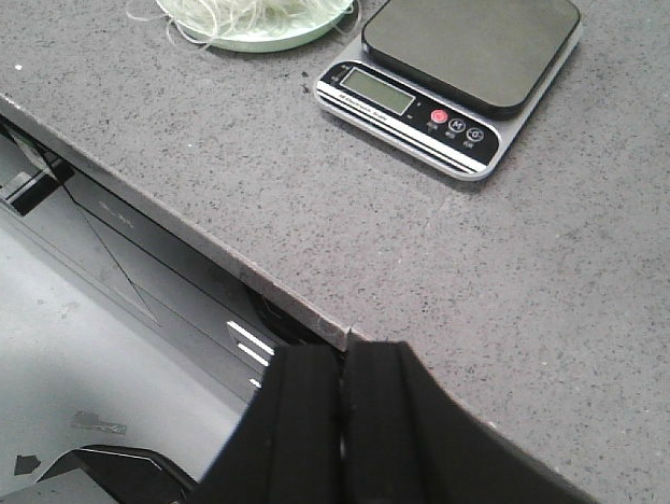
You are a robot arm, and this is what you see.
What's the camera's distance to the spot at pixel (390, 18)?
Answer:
Maybe 0.407 m.
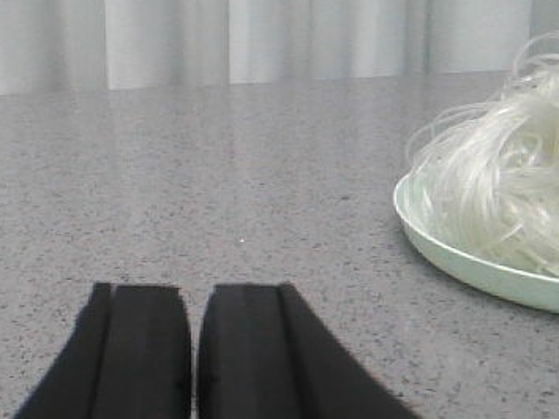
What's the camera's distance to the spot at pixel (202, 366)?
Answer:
Maybe 0.104 m.
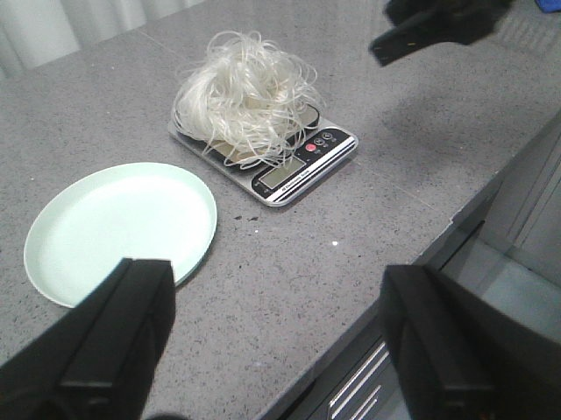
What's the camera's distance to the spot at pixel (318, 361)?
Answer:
Maybe 0.346 m.
